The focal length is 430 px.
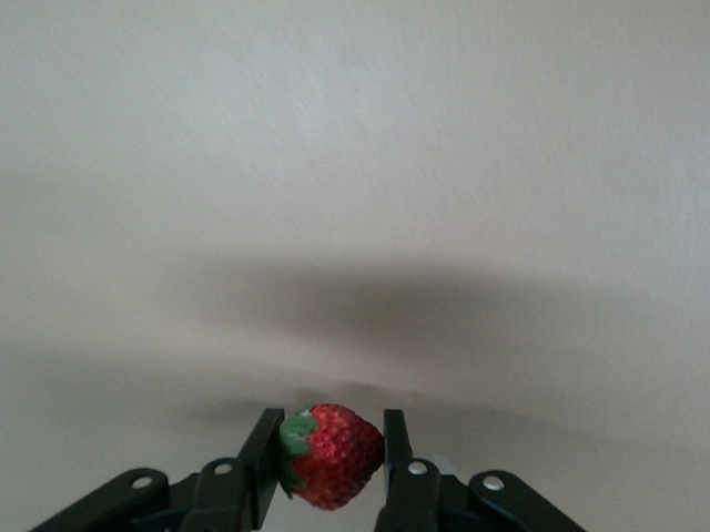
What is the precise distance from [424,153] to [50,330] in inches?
7.00

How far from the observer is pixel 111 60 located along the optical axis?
6.62 inches

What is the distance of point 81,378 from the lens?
190 millimetres

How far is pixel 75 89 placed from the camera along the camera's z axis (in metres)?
0.170

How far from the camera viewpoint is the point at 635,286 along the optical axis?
18.2 centimetres

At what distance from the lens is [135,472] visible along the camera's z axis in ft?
0.359

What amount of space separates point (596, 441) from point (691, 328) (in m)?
0.065

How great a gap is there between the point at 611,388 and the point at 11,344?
266 millimetres

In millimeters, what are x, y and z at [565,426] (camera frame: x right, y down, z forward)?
(93, 70, 193)

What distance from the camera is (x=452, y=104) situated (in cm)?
17.0

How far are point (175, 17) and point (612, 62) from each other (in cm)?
17.2

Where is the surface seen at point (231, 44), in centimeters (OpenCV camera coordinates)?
(-5.0, -8.9, 16.7)

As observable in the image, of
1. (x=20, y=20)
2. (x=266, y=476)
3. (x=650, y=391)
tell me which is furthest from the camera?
(x=650, y=391)

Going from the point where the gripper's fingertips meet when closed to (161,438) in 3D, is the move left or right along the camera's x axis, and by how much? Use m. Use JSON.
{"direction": "left", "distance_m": 0.080}

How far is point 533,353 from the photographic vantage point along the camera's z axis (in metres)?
0.187

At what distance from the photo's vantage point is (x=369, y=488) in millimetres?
197

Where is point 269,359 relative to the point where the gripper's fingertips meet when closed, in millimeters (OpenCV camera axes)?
(-29, -23, 24)

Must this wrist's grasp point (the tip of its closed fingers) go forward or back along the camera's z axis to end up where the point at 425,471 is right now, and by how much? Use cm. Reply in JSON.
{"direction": "back", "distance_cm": 5.0}

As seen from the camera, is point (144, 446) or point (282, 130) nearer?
point (282, 130)

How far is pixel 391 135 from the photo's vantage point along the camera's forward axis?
0.566 ft

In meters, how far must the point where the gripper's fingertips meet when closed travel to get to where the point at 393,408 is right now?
0.038

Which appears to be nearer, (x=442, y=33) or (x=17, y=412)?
(x=442, y=33)

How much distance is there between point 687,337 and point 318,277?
0.162m

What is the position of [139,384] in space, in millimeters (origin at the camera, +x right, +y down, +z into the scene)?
(-98, 50, 190)

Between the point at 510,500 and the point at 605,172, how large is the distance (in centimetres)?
13.6

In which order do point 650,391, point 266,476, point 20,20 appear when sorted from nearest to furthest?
point 266,476 < point 20,20 < point 650,391
